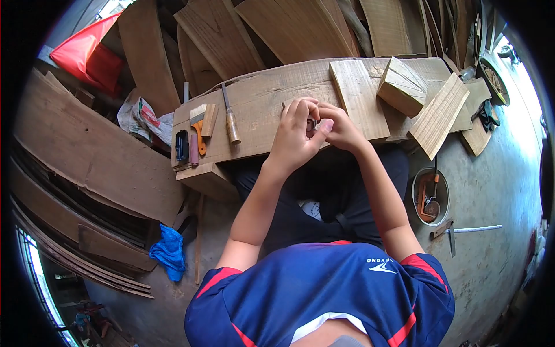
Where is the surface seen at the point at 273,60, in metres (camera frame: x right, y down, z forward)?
(-0.035, -0.599, 0.752)

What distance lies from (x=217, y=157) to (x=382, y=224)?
1.684ft

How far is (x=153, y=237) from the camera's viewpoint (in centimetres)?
103.3

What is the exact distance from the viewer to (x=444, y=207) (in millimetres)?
509

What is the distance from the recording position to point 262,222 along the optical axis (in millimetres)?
367

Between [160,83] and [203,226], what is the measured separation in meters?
0.777

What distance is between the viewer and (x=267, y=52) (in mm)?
720

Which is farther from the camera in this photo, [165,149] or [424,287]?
[165,149]

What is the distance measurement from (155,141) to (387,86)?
1021 millimetres

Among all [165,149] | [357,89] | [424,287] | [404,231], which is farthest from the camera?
[165,149]

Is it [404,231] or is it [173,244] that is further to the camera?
[173,244]

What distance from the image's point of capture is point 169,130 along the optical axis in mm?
737

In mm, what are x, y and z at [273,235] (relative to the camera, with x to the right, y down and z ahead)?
(-22, 174, 529)

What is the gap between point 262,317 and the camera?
17.0 cm

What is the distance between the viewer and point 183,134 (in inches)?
22.01

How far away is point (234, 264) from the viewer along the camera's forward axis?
1.017ft

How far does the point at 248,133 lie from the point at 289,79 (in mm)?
227

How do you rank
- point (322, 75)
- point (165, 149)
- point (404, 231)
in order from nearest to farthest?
point (404, 231) → point (322, 75) → point (165, 149)

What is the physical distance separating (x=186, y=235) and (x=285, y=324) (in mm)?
876

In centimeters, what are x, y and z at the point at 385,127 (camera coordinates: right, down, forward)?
(30.0, -14.9, 43.3)

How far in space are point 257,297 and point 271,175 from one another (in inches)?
7.94

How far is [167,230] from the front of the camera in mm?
806

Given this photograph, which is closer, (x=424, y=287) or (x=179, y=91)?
(x=424, y=287)
